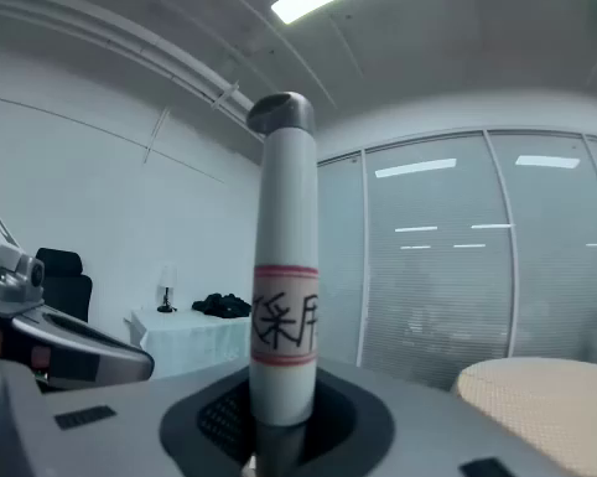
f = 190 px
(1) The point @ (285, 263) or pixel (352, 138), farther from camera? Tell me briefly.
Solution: Looks like pixel (352, 138).
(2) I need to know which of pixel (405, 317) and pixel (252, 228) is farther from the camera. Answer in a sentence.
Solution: Pixel (252, 228) is further.
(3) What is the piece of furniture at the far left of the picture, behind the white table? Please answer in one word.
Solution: Chair
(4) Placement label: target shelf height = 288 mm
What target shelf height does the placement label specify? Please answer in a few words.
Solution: 288 mm
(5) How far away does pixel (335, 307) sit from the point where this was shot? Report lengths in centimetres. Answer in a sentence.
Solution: It's about 149 centimetres away.
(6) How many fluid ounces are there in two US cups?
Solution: There are 16 US fluid ounces in two US cups.
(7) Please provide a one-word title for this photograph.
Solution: Office
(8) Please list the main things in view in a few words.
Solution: White cylinder, tables, chair, lamp, glass partition
